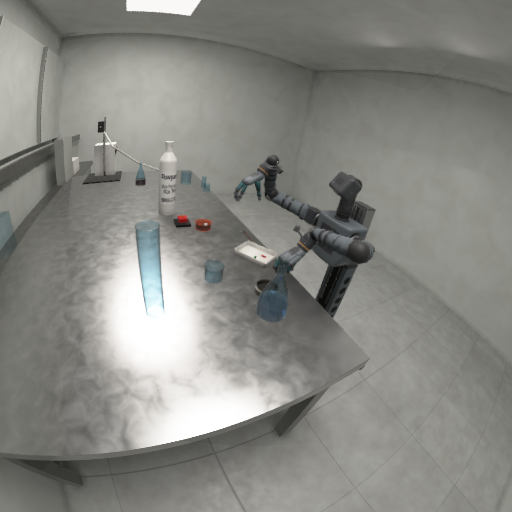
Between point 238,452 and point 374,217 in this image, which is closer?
point 238,452

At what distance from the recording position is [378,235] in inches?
141.06

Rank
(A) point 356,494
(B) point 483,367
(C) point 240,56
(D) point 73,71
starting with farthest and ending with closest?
1. (C) point 240,56
2. (D) point 73,71
3. (B) point 483,367
4. (A) point 356,494

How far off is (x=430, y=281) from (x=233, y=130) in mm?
4231

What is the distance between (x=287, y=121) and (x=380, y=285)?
376.0 cm

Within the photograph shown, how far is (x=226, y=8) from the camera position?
70.11 inches

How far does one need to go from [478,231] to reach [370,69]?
312.9 centimetres

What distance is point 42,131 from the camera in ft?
6.578

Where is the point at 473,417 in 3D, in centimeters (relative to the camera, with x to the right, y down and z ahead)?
(189.4, 140.7, 113.7)

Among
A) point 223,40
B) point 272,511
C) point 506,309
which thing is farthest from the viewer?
point 223,40

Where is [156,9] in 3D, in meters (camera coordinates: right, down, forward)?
(-1.228, -3.043, 1.667)

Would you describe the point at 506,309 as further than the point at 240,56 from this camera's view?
No

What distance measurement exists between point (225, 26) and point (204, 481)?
4.730m

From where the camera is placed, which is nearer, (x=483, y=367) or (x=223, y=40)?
(x=483, y=367)

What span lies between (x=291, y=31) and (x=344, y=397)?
4.182 m

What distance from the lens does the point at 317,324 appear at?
2.777ft

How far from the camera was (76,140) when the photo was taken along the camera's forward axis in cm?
272.4

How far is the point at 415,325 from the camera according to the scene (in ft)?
7.114

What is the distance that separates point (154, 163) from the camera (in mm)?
3840

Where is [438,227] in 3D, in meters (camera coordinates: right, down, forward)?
(2.492, -0.389, 2.627)

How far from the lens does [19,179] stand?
1198 mm

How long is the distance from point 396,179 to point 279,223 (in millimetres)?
2017

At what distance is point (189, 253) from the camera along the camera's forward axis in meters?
1.112
